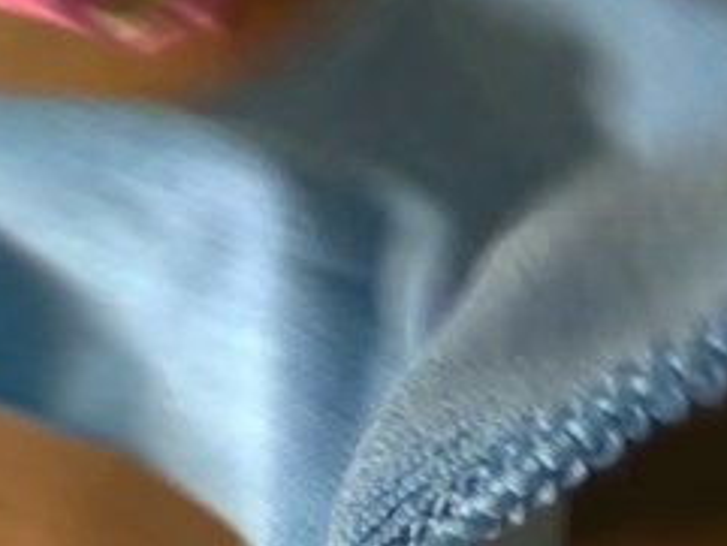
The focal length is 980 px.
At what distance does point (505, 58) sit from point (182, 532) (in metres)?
0.20

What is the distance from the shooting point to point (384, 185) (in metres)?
0.27

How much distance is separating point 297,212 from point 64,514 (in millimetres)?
262

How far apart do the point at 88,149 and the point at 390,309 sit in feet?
0.29

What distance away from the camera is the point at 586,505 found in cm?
21.7

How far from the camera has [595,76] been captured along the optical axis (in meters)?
0.24

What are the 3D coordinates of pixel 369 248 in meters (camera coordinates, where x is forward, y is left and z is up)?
(0.248, -0.001, 0.006)

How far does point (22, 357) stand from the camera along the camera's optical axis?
27.3cm

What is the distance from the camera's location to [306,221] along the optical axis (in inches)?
9.75

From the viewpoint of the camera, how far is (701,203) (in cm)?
19.1

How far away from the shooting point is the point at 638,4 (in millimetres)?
233

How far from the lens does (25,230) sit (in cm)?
26.0

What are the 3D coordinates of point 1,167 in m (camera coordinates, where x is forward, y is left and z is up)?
(0.255, 0.095, 0.028)

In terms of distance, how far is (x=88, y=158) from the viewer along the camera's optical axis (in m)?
0.25

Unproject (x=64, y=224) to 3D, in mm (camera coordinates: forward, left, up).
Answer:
(258, 79, 13)
